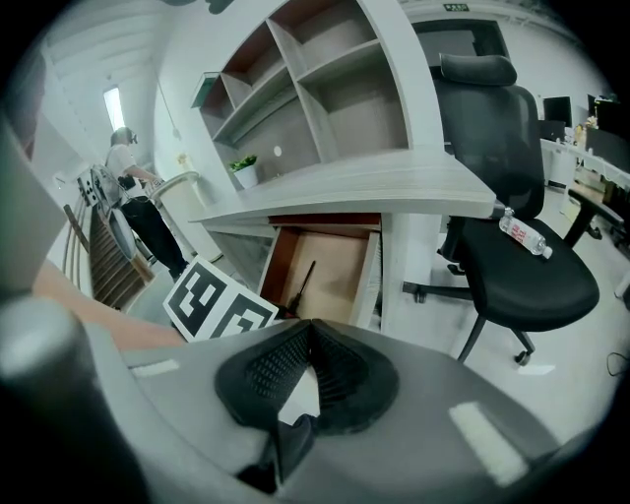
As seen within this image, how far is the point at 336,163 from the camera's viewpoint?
342mm

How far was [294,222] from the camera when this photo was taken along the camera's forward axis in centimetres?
22.3

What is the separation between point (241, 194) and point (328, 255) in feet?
1.46

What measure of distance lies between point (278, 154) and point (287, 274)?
0.59 metres

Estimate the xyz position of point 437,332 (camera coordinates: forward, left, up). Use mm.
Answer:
(502, -561, -390)

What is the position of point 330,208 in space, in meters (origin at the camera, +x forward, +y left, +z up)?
(0.127, -0.015, 0.033)

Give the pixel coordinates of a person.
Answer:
[133, 202]

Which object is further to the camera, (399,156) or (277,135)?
(277,135)

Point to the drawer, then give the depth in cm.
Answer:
[370, 278], 16.7 cm

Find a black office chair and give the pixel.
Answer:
(511, 250)

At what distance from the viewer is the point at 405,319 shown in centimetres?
61.9

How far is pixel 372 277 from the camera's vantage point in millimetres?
172

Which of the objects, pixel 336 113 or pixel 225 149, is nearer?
pixel 336 113

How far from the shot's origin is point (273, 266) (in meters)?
0.28

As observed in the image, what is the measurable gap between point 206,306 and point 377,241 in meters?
0.18

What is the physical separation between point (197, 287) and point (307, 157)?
60.7 centimetres

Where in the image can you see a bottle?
[526,233]

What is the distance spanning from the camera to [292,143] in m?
0.55

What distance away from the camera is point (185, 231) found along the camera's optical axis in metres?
0.99

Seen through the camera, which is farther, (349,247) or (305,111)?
(305,111)

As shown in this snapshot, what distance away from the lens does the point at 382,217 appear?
15.0 centimetres
